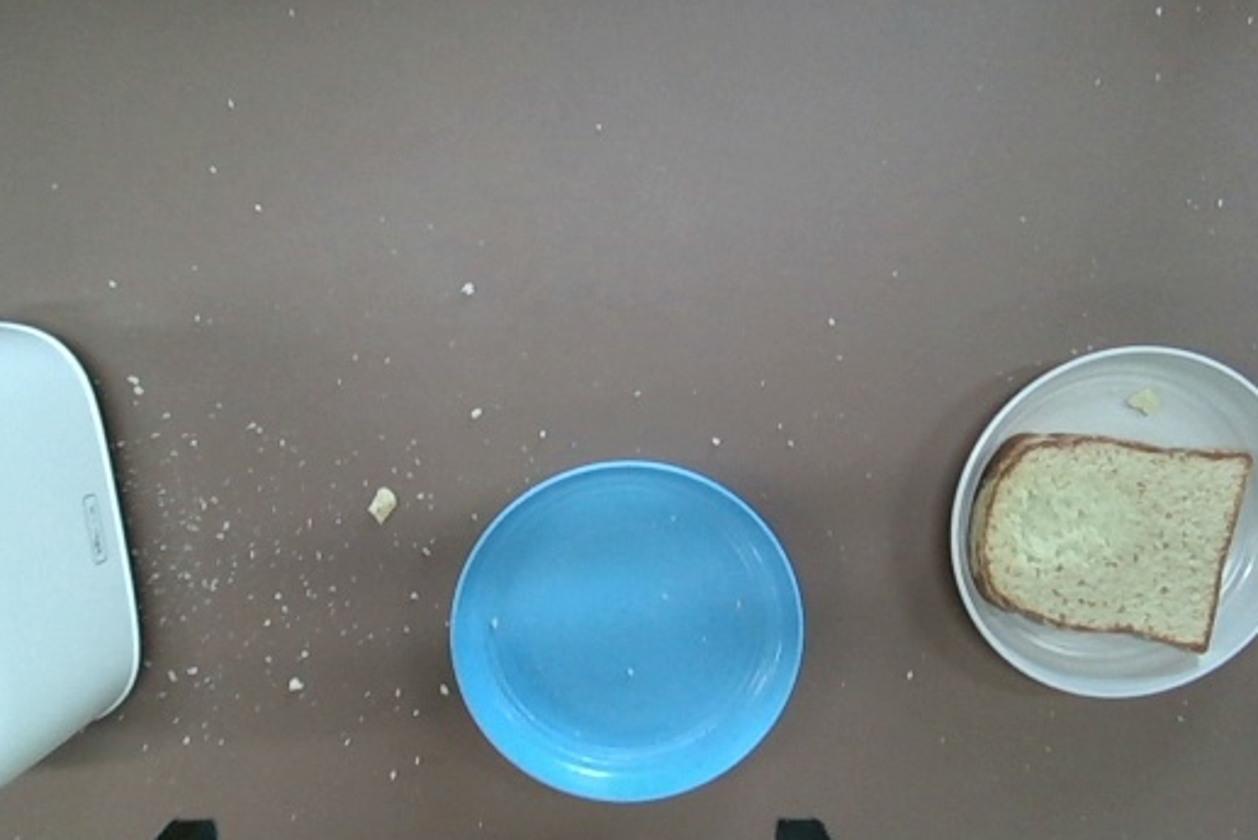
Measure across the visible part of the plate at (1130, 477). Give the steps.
Physical size ~ 19.9 cm
Endpoints: (1130, 346), (1130, 697)
Size in the image = 697 - 346 = 351 px
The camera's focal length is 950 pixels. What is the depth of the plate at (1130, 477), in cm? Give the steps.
Distance = focal length * physical size / size in the image = 950 * 19.9 / 351 = 53.9 cm
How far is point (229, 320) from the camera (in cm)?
52.7
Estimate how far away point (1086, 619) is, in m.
0.523
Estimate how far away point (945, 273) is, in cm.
52.0
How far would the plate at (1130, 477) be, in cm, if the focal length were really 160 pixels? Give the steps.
Distance = focal length * physical size / size in the image = 160 * 19.9 / 351 = 9.1 cm
